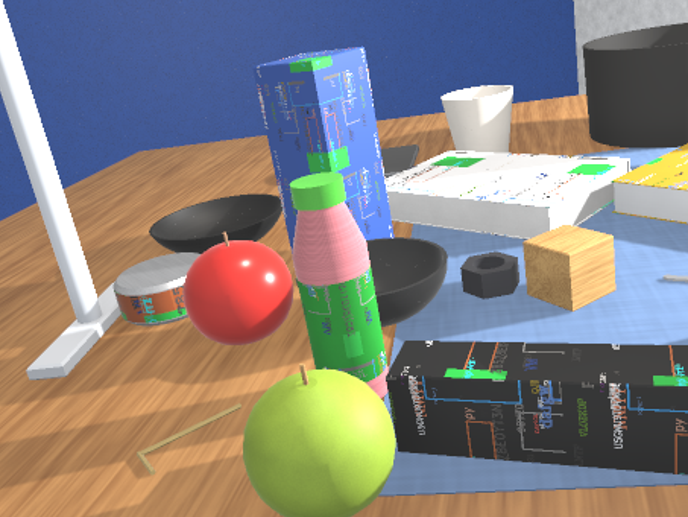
Relative to the camera, the bowl at [217, 222] sits at a depth of 80.2 cm.
The camera's distance to the pot at [658, 82] comes out to 78.5 cm.
The camera is separated from the hex key at [179, 435] by 42.3 cm.
Along the camera's viewing axis, the spot at [624, 402] is 31.8 cm out.
The depth of the box at [325, 131] is 56.7 cm.
The real-world distance between the hex key at [179, 435] and the bowl at [217, 222] is approximately 40.9 cm.
